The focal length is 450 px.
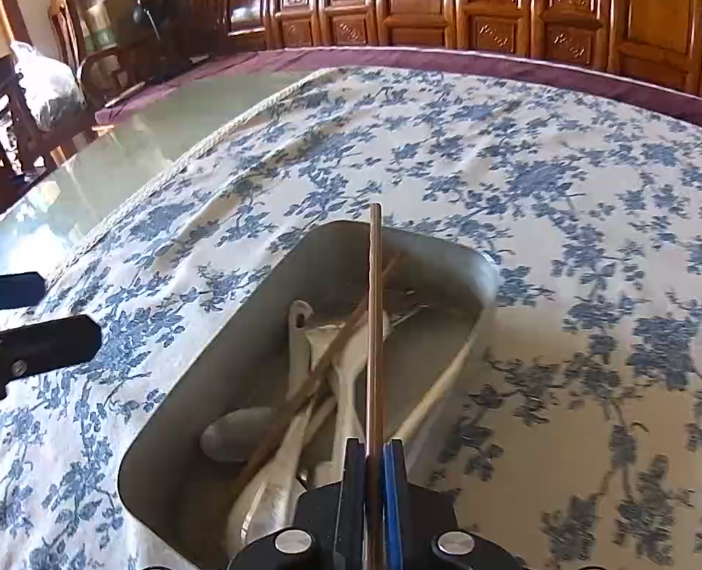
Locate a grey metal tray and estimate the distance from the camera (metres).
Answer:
[434,251], 0.262 metres

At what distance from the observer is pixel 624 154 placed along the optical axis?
41.7cm

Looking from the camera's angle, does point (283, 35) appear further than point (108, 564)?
Yes

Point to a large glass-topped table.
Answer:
(144,131)

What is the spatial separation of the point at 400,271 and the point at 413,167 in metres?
0.184

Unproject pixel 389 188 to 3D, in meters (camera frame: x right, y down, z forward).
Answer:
(0.034, -0.090, 0.407)

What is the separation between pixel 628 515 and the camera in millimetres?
170

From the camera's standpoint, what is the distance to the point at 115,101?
1409 mm

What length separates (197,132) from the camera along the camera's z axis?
62.6cm

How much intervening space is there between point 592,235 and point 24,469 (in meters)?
0.473

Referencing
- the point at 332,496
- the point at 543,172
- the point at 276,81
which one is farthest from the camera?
the point at 276,81

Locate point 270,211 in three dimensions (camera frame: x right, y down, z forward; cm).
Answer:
(-7.5, -7.0, 41.3)

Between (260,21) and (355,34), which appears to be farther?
(260,21)

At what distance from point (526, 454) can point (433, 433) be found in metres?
0.051

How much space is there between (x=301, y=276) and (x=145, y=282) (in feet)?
0.575

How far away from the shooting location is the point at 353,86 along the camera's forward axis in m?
0.650

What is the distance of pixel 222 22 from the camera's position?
5.225 ft

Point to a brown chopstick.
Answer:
(374,327)

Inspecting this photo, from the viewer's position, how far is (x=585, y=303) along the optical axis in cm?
27.4

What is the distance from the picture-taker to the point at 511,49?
1108 mm
